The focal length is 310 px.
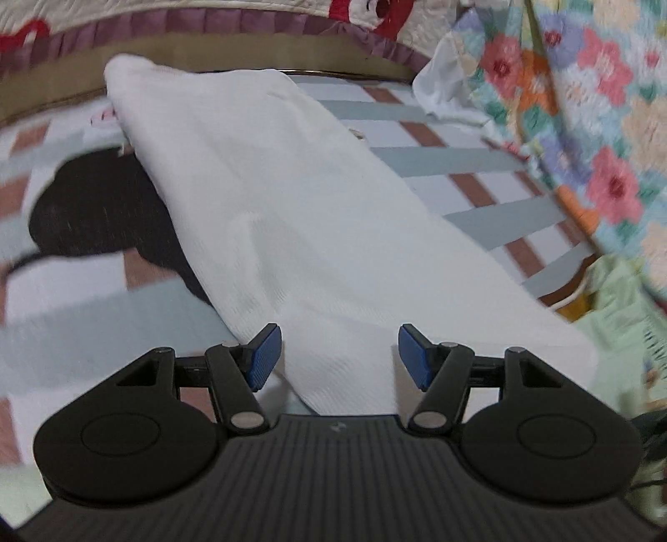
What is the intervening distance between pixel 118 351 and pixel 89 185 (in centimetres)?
19.0

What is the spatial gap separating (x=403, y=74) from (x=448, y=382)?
28.38 inches

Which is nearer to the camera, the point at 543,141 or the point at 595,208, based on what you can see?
the point at 595,208

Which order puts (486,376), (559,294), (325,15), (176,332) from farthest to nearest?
1. (325,15)
2. (559,294)
3. (176,332)
4. (486,376)

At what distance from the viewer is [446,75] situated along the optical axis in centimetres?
57.8

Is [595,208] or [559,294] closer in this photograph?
[559,294]

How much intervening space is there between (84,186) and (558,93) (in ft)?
2.795

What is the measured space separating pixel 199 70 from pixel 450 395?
1.889 feet

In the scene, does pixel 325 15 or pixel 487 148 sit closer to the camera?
pixel 325 15

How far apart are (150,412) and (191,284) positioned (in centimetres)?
18.0

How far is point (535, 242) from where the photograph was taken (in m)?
0.419

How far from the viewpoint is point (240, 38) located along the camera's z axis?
41.1 cm

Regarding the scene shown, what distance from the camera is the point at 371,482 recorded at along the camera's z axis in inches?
1.80

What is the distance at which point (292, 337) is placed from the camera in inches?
7.77

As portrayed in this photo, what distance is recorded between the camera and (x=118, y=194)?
0.815 feet

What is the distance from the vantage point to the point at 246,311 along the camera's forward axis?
0.205 metres

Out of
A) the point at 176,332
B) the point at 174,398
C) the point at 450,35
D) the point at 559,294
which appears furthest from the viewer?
the point at 450,35

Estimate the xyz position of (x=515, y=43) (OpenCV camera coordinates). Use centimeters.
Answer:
(42.0, -50.8, 50.9)

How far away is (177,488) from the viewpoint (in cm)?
3.9

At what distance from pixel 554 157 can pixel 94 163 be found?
2.690 ft

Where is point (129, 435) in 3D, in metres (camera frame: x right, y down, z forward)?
(-0.045, 0.038, 0.048)

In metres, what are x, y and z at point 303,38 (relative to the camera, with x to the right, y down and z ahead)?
(-0.061, -0.401, 0.460)

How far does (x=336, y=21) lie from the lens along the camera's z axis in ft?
1.442
